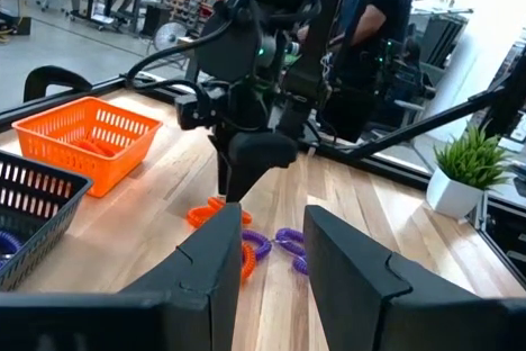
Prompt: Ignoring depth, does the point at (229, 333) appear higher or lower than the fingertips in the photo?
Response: In the photo, the point at (229, 333) appears lower than the fingertips.

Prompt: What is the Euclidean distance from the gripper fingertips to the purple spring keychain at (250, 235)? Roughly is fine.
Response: Looks like 30 centimeters.

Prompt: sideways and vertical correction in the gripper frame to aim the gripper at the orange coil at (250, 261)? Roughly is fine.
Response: To line the gripper up with the orange coil at (250, 261) in its own frame, it should move 1 centimeter left and 15 centimeters down.

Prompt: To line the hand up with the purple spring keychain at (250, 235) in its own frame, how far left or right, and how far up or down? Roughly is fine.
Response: Move 1 centimeter to the left and 16 centimeters down.

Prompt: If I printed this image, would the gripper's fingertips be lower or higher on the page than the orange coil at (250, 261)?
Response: In the image, the gripper's fingertips appear higher than the orange coil at (250, 261).

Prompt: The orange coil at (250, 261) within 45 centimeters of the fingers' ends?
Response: yes

